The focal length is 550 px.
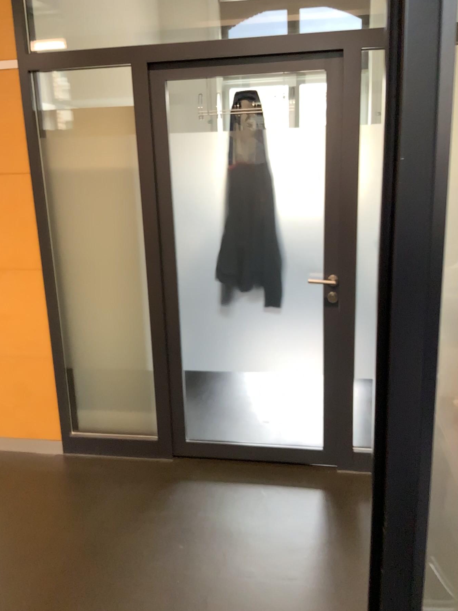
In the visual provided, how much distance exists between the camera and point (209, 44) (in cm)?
250

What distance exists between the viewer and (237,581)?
2.17 m

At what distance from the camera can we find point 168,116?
2633mm

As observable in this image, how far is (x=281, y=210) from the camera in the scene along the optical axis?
267 centimetres

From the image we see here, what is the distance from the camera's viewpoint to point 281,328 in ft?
9.24

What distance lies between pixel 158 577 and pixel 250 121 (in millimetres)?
2057

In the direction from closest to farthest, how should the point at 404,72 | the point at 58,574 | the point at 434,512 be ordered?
the point at 404,72
the point at 434,512
the point at 58,574

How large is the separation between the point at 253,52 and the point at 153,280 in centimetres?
118

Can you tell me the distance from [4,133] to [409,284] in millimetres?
2560

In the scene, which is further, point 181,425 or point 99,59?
point 181,425

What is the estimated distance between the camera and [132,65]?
258 cm

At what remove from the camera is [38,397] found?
3127mm

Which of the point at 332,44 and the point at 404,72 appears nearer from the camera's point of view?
the point at 404,72

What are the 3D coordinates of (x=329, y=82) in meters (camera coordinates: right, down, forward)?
(0.45, -1.00, 2.45)

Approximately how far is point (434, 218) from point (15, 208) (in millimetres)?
2559

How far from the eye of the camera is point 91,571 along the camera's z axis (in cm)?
226

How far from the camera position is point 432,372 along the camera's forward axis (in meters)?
0.78

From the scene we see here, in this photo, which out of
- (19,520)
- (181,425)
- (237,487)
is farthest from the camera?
(181,425)

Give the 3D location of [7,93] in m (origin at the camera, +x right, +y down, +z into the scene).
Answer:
(-1.11, -1.07, 2.72)

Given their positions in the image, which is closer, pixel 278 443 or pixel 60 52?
pixel 60 52

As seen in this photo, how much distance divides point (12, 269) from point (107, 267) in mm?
506

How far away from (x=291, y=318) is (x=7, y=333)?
5.17 ft

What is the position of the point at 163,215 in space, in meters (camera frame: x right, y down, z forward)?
(-0.33, -0.45, 2.73)
